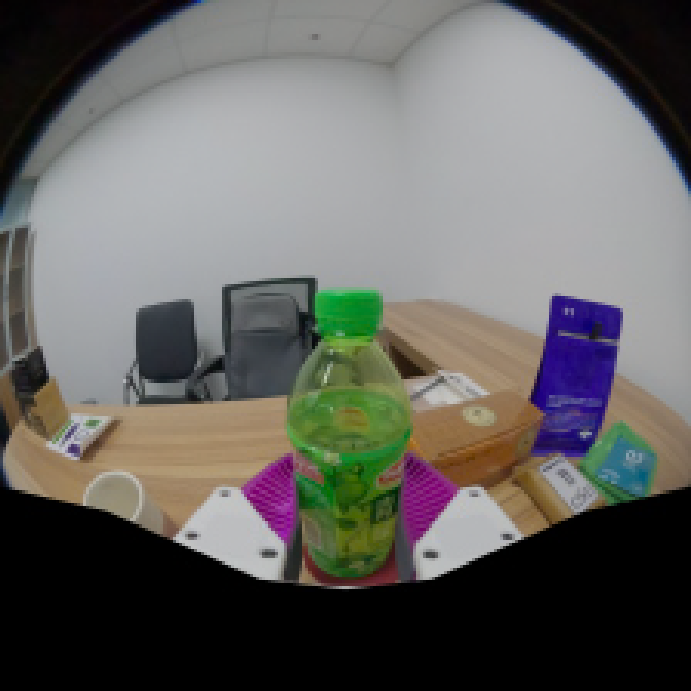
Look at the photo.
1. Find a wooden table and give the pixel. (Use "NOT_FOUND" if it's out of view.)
x=495, y=334
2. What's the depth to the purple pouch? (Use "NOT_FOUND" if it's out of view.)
roughly 220 mm
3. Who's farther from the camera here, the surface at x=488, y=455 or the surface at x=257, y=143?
the surface at x=257, y=143
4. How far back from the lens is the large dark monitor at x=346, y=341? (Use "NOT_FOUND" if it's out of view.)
NOT_FOUND
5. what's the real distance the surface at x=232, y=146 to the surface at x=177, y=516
roughly 1667 mm
